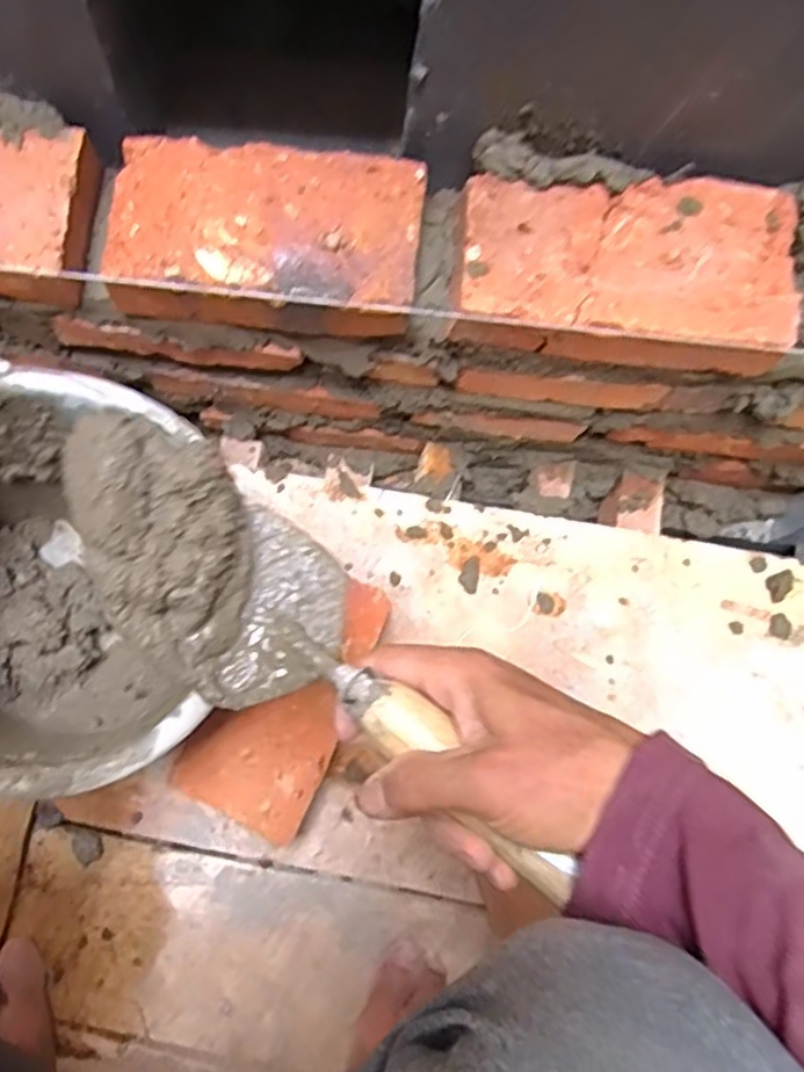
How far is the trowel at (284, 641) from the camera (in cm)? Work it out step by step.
Edge pixels: (67, 434), (566, 905)
Physical size ~ 30.8 cm
Apparent size = sqrt((566 - 67)**2 + (905 - 434)**2) = 686 px
Focal length ~ 770 px
Distance from the camera = focal length * physical size / apparent size = 770 * 30.8 / 686 = 34.6 cm
